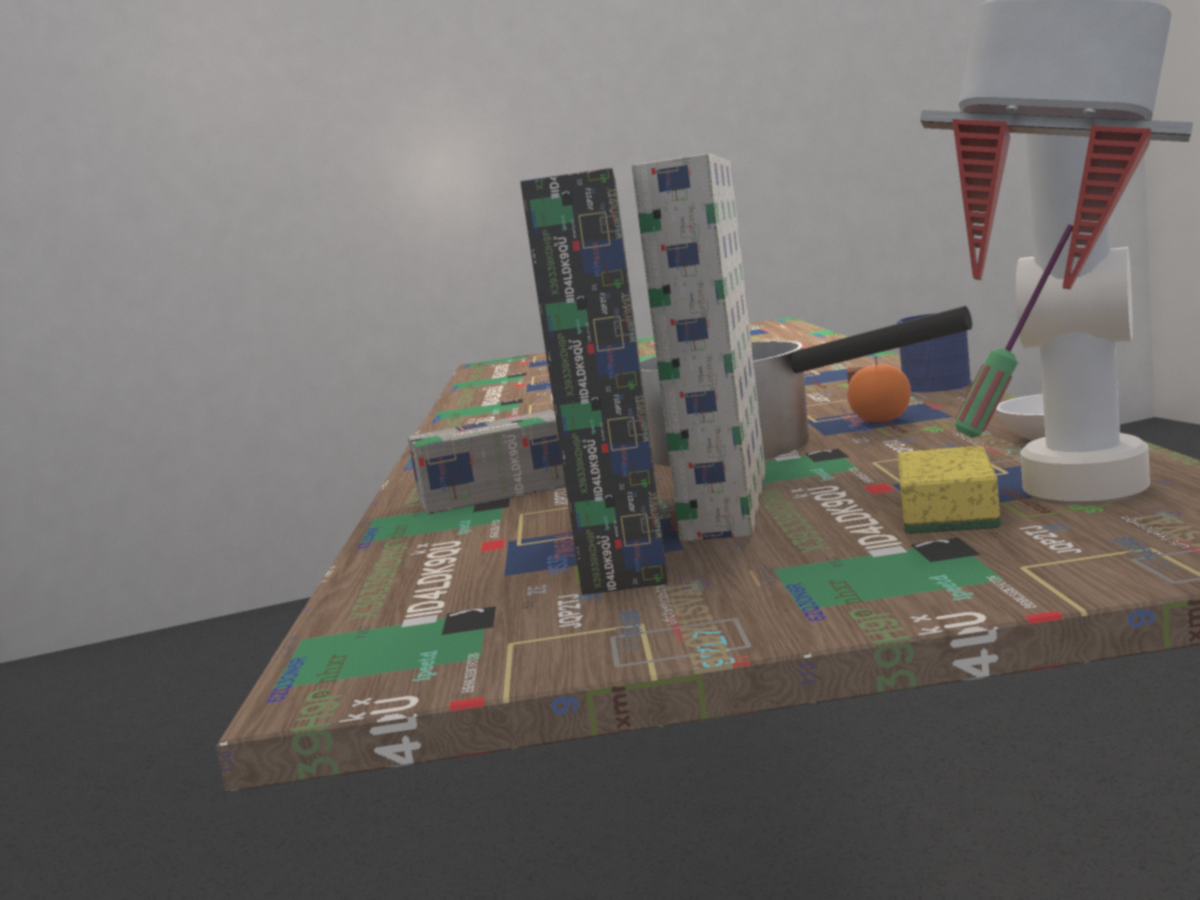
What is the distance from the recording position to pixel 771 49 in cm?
413.4

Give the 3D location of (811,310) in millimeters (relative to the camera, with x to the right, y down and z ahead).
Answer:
(819, -540, 4339)

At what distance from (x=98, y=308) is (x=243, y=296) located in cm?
45.4

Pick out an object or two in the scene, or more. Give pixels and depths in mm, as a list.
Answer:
- mug (936, 362): 1272 mm
- sponge (948, 490): 768 mm

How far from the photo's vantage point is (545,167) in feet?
13.04

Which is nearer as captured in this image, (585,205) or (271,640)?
(585,205)

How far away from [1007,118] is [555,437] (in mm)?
591

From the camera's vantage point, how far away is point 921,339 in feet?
3.29

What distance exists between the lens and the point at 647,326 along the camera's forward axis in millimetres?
4168

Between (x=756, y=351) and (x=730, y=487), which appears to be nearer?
(x=730, y=487)

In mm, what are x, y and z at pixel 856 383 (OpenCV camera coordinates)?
(262, -68, 1143)

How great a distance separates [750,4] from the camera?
13.405ft

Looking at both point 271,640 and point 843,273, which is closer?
point 271,640

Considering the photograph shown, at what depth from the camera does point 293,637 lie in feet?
2.45

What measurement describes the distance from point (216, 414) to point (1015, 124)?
11.776 feet

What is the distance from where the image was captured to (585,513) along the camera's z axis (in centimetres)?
73.8

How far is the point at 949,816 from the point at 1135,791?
1.126 ft

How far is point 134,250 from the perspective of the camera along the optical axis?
365.1 cm
